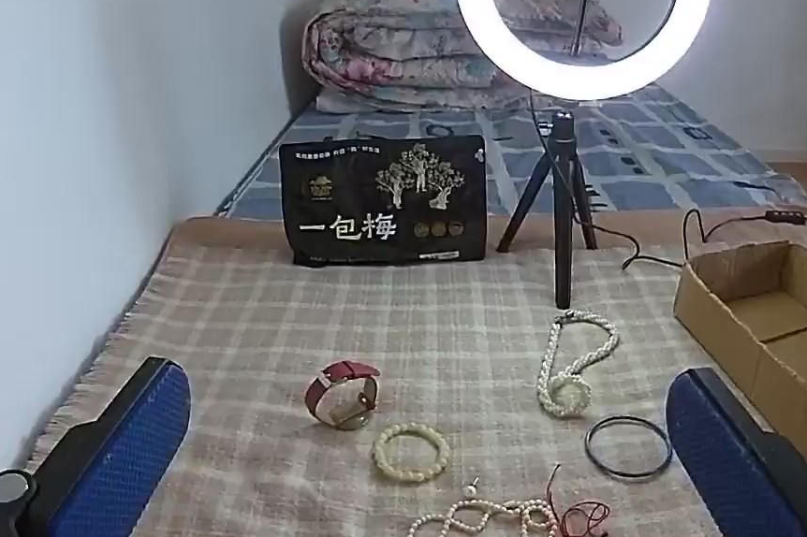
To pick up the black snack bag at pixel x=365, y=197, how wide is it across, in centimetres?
It measures about 14.4 centimetres.
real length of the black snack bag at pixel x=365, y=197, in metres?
I make the black snack bag at pixel x=365, y=197 about 0.233 metres.
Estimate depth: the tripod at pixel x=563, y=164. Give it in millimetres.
602 millimetres from the camera.
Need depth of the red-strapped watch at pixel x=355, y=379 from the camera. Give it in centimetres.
43.3 centimetres, roughly.
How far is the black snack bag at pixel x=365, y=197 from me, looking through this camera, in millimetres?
Its depth is about 654 millimetres.
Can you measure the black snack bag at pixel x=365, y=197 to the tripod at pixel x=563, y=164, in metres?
Just about 0.223 metres.
